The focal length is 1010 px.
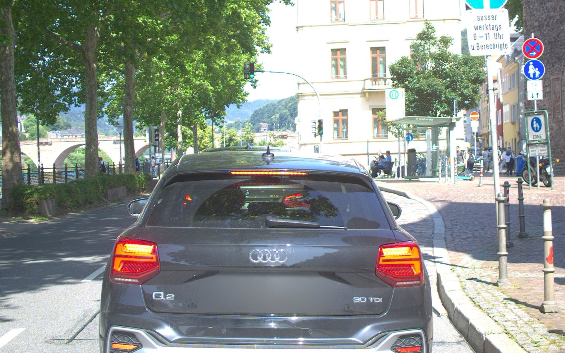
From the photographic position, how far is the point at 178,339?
195 inches

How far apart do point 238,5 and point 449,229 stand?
70.2 ft

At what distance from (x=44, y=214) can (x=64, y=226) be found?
356 centimetres

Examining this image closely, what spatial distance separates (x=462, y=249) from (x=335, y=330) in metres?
9.52

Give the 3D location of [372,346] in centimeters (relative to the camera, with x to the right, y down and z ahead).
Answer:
(45, 84, 491)

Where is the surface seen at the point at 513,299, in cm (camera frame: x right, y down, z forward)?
(208, 112, 897)

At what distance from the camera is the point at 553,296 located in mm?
8339

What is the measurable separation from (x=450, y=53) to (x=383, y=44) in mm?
26097

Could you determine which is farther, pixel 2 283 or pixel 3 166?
pixel 3 166

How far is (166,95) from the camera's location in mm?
71646

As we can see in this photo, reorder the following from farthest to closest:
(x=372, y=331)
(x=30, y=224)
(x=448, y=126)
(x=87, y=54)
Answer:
(x=87, y=54), (x=448, y=126), (x=30, y=224), (x=372, y=331)

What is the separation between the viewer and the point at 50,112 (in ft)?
159

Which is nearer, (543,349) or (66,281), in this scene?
(543,349)

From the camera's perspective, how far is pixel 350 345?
485 centimetres

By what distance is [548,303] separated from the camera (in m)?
8.67

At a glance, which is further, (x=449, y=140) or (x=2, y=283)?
(x=449, y=140)

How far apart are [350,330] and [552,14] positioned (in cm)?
5034

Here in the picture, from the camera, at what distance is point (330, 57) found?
226 feet

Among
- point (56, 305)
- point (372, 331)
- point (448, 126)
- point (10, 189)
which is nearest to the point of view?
point (372, 331)

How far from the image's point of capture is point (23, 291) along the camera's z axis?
443 inches

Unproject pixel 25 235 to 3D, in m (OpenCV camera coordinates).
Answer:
(-5.33, 1.29, 21.07)

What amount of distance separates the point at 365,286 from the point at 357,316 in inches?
5.9

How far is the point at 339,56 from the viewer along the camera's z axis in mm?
68969
